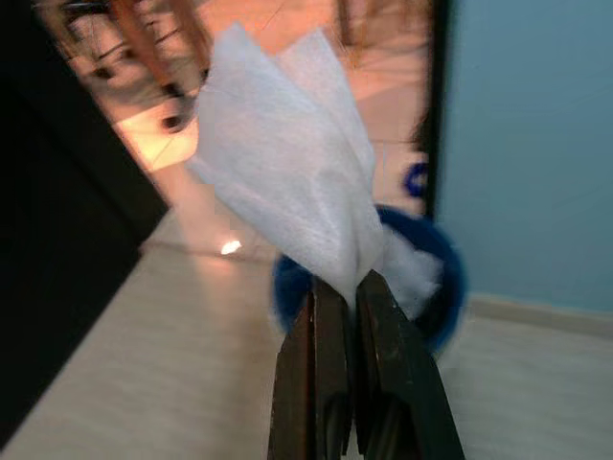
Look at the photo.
**Question:** What's the camera-distance offset of the spot at pixel 17,398 beyond the bin near 435,277? Round it.
**Answer:** With the bin near 435,277 set to zero depth, the spot at pixel 17,398 sits at 23 cm.

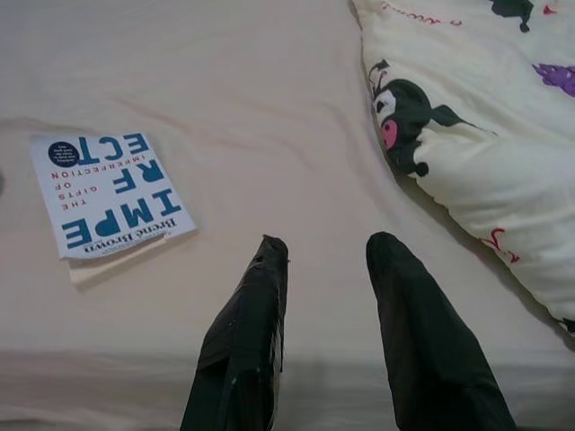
**Question:** What's the camera-distance offset of the spot at pixel 208,143 beyond the spot at pixel 518,152? Round it.
**Answer:** With the spot at pixel 518,152 set to zero depth, the spot at pixel 208,143 sits at 19 cm.

